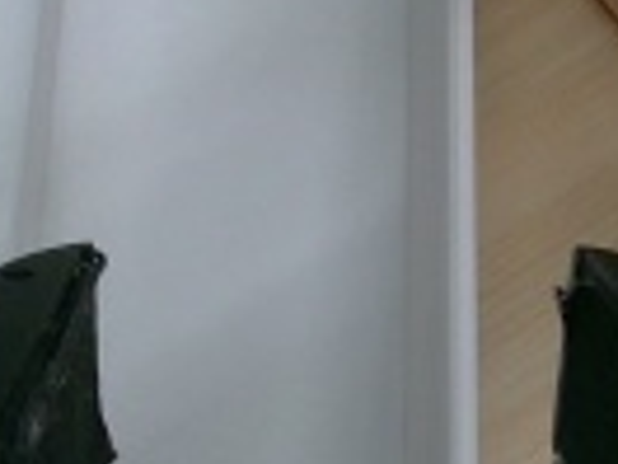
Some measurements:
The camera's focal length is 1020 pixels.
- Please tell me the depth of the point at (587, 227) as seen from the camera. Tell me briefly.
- Roughly 21.4 centimeters.
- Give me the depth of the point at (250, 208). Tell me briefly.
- About 20.5 centimeters from the camera.
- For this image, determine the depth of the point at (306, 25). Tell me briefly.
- Approximately 21.8 centimeters.
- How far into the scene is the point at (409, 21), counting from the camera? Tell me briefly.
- 21.9 centimeters.
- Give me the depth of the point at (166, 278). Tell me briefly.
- About 19.9 centimeters.
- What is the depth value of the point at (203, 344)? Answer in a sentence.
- I'd say 19.6 centimeters.
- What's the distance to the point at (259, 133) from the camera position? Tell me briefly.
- 21.0 centimeters.
